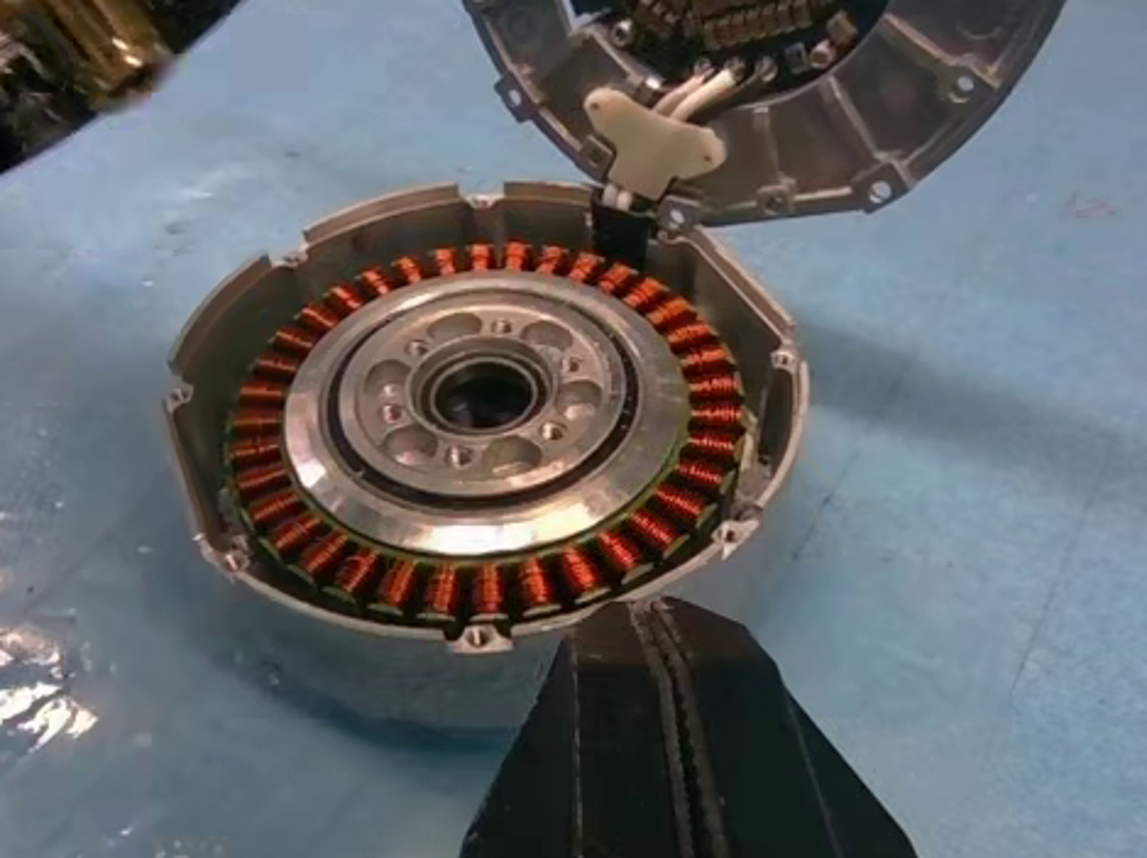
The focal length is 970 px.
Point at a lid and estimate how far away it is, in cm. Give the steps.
Location: (730, 77)
Endpoints: (500, 83), (1013, 83)
Size in the image = 1013 - 500 = 513 px
Physical size ≈ 8.1 cm
Distance from the camera = focal length × physical size / size in the image = 970 × 8.1 / 513 = 15.3 cm
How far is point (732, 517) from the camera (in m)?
0.14
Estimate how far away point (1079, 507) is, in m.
0.17
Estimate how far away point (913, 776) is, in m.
0.14
